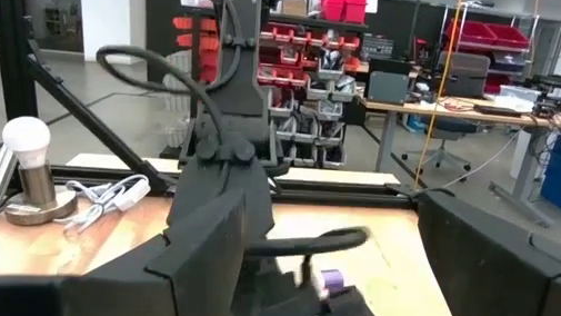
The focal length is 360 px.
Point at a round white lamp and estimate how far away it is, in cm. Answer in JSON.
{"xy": [46, 201], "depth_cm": 55.9}
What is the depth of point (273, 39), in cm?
221.3
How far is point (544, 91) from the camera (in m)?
2.757
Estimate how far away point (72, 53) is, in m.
5.053
